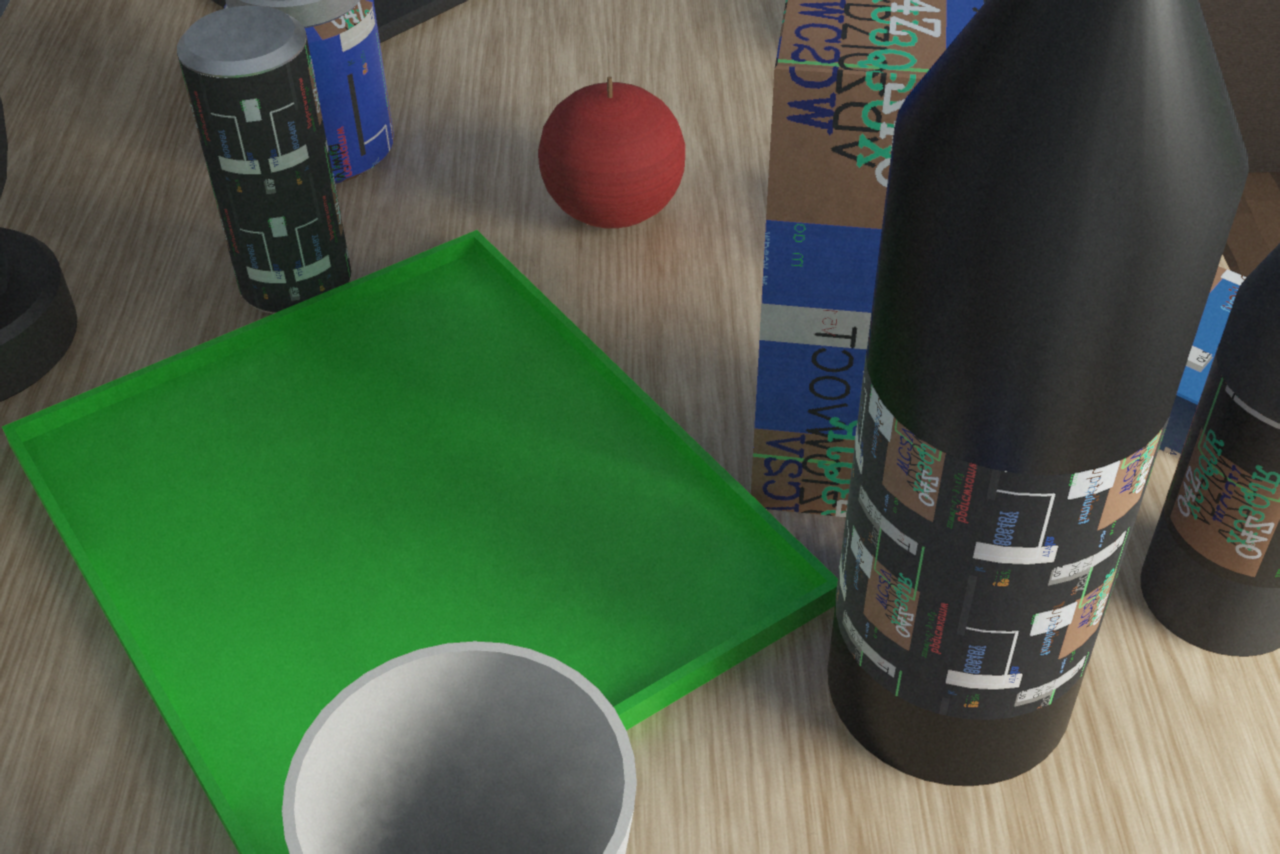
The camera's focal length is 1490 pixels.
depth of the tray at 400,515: 24 inches.
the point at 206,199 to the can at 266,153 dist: 6 inches.
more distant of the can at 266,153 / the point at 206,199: The point at 206,199.
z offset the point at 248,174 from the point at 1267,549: 5 inches.
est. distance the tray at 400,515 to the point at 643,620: 4 inches.
